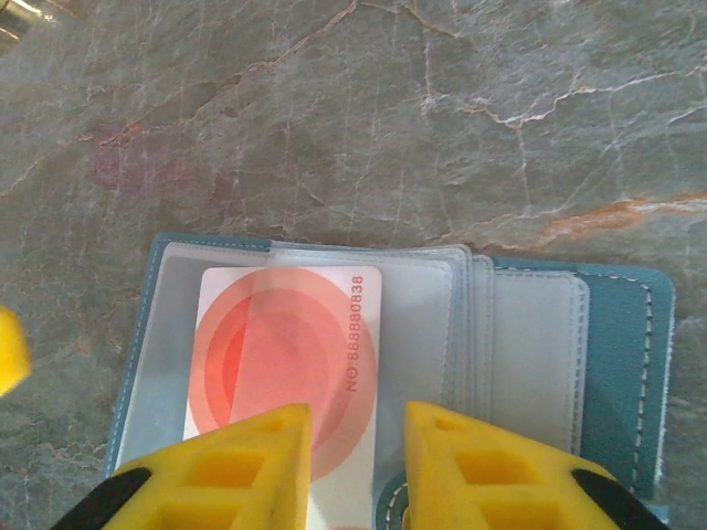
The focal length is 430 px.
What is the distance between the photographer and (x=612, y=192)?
0.091m

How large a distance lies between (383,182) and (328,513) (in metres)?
0.085

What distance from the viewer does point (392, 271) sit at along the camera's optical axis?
0.103 m

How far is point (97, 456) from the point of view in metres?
0.164

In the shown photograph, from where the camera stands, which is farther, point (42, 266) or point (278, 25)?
point (42, 266)

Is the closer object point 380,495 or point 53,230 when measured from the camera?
point 380,495

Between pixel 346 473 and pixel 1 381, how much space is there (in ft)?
0.263

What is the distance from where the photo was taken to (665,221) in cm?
8.5

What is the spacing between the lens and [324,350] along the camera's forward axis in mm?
103

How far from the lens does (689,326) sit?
8.0 centimetres

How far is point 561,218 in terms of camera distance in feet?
0.314

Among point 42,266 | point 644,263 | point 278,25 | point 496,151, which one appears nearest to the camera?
point 644,263

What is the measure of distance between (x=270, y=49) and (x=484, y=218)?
0.109 meters

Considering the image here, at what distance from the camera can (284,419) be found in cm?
8.1

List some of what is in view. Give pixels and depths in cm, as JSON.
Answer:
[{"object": "holder", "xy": [632, 364], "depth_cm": 8.2}, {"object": "pale card", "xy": [287, 353], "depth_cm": 10.7}, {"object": "table", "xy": [442, 110], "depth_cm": 11.7}]

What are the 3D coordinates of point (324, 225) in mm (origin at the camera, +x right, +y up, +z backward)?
(-10, 11, -130)

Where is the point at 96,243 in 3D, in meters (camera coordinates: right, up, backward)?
(-0.120, 0.008, -0.196)

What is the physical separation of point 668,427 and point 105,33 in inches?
11.74
